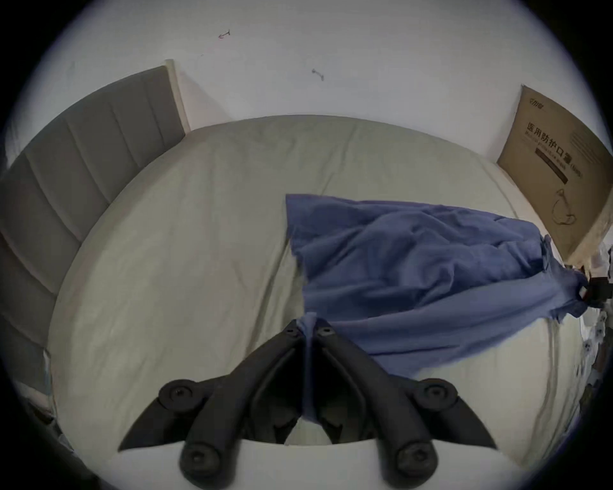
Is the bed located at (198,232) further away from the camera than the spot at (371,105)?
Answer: nope
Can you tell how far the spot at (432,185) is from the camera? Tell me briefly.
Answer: The depth of the spot at (432,185) is 28.1 centimetres.
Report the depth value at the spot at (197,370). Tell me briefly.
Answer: The spot at (197,370) has a depth from the camera of 11.7 centimetres.
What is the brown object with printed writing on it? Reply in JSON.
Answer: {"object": "cardboard box"}
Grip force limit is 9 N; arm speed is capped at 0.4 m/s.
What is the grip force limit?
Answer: The grip force limit is 9 N.
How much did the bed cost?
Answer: Can't tell from the photo.
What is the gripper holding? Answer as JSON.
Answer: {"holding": "blue cloth"}
